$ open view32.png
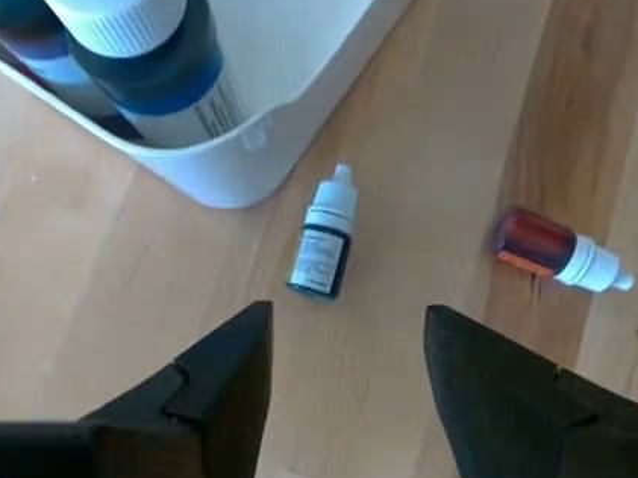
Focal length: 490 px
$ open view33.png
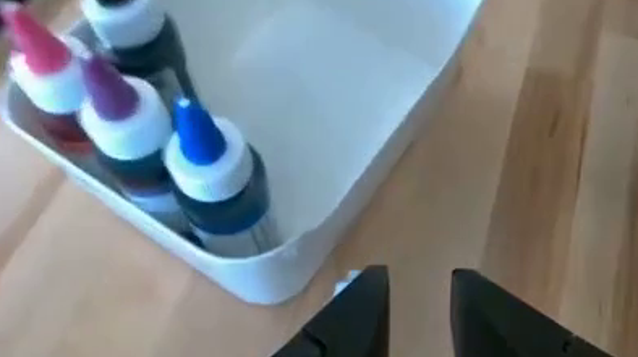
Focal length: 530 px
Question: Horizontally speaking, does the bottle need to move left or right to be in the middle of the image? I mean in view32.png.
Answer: left

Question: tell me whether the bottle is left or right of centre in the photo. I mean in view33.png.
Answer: left

